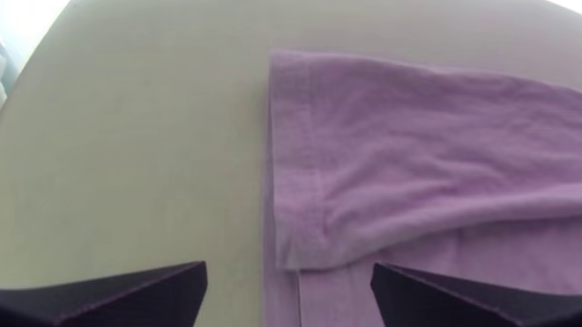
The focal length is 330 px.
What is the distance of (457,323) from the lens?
0.058 meters

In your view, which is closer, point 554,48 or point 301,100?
point 301,100

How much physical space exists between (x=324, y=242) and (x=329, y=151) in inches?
2.12

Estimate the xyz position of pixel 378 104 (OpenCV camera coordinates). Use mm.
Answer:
(56, -38, 203)

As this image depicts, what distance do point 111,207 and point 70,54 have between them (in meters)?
0.196

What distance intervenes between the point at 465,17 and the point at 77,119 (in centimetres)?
34.8

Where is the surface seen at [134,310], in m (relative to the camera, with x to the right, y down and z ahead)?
(-0.034, 0.031, 0.060)

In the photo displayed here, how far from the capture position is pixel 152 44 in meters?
0.251

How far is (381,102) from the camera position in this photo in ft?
0.668

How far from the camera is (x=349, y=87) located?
208 millimetres

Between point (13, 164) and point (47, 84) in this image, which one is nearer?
point (13, 164)

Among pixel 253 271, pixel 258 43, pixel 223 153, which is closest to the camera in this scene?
pixel 253 271

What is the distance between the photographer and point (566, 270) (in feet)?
0.463

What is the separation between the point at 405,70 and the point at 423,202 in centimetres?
9.2

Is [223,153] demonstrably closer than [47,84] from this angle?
Yes

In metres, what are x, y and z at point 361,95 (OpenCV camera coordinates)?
(0.045, -0.044, 0.206)

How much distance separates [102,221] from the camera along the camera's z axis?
6.74 inches

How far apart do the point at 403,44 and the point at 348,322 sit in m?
0.203

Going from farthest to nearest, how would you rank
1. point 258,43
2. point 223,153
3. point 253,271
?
point 258,43 > point 223,153 > point 253,271

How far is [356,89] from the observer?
8.15 inches

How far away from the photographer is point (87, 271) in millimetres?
155

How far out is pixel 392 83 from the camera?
20.5 cm

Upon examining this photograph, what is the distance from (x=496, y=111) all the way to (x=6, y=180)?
373 mm
